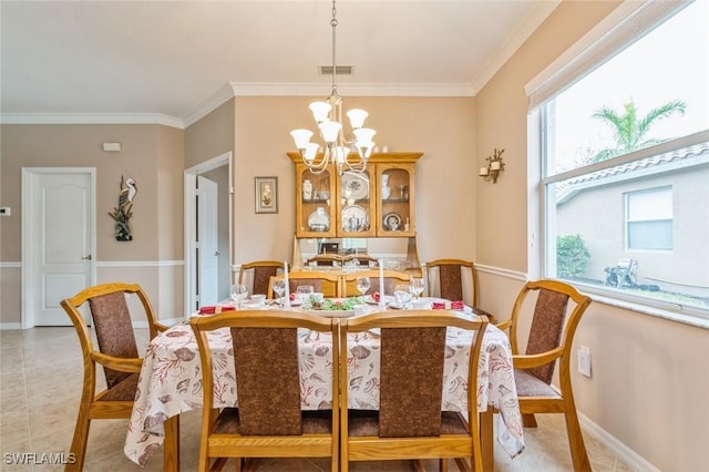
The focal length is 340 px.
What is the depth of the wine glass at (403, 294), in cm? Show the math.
Edges: (400, 283), (403, 308)
Physical size ≈ 13.9 cm
Size in pixels = √((403 − 400)² + (308 − 283)²) = 25 px
Depth = focal length × physical size / size in pixels = 340 × 13.9 / 25 = 189.0 cm
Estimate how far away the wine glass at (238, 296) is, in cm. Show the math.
Edges: (239, 283), (239, 309)
Physical size ≈ 14.7 cm
Size in pixels = 309 − 283 = 26 px
Depth = focal length × physical size / size in pixels = 340 × 14.7 / 26 = 192.2 cm
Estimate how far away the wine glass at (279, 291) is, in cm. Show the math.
Edges: (283, 278), (283, 307)
Physical size ≈ 16.1 cm
Size in pixels = 307 − 278 = 29 px
Depth = focal length × physical size / size in pixels = 340 × 16.1 / 29 = 188.8 cm
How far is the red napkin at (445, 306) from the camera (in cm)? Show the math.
Edges: (432, 304), (464, 305)
Physical size ≈ 17.4 cm
Size in pixels = √((464 − 432)² + (305 − 304)²) = 32 px
Depth = focal length × physical size / size in pixels = 340 × 17.4 / 32 = 184.9 cm
